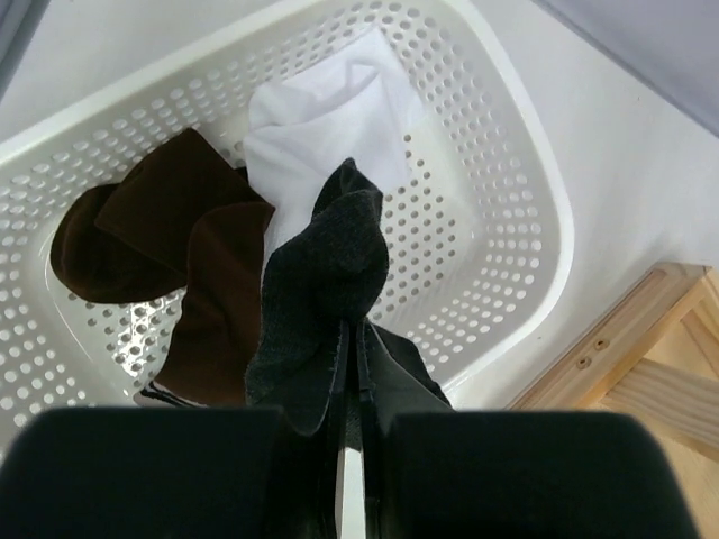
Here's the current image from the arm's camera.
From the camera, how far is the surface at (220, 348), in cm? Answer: It's 28.3 centimeters away.
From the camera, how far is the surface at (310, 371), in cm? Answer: It's 9.6 centimeters away.
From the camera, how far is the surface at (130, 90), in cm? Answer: It's 21.9 centimeters away.
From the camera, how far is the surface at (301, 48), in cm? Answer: It's 27.3 centimeters away.
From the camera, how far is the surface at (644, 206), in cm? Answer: It's 39.7 centimeters away.
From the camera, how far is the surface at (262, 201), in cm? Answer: It's 29.5 centimeters away.
